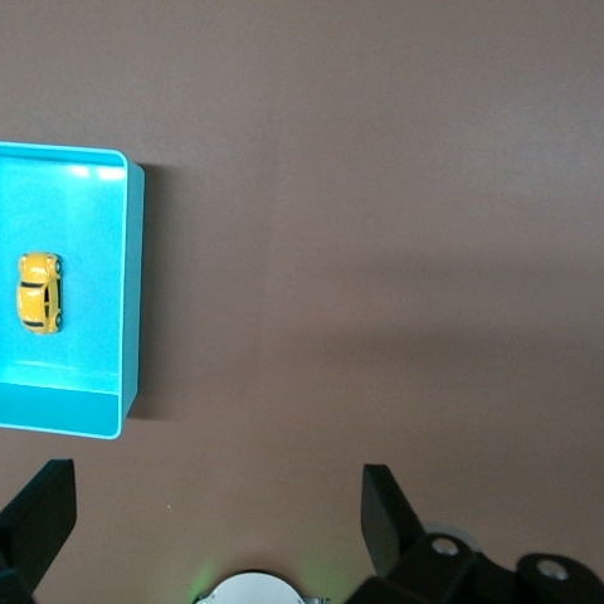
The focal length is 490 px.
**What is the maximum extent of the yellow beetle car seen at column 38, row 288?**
10.3 centimetres

